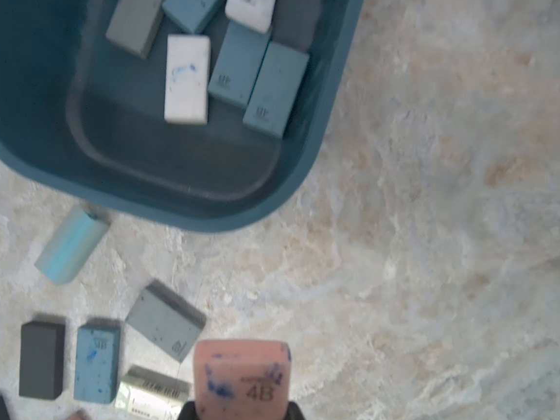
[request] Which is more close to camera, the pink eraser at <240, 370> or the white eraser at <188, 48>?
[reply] The pink eraser, by the look of it.
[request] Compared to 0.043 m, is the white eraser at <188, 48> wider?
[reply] no
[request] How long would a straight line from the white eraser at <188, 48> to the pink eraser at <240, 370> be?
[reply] Roughly 17 cm in a straight line.
